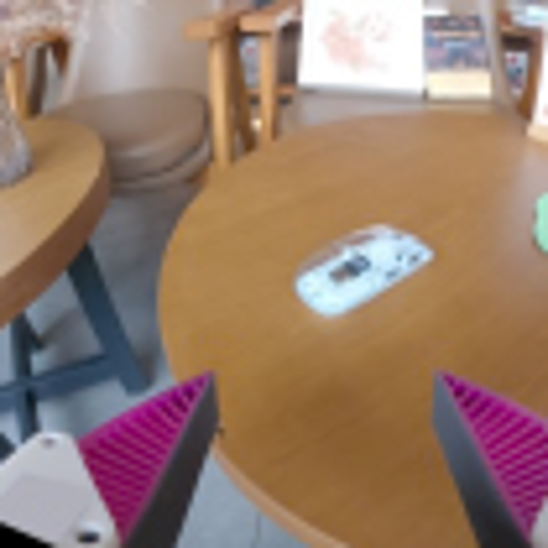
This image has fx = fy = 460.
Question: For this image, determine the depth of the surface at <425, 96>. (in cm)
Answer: Roughly 94.8 centimetres

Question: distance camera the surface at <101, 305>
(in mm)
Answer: Roughly 749 millimetres

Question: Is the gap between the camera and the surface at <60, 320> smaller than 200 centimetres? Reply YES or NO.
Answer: YES

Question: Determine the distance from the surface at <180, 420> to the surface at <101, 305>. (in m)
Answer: Roughly 0.675 metres

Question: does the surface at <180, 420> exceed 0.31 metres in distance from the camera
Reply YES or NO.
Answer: NO

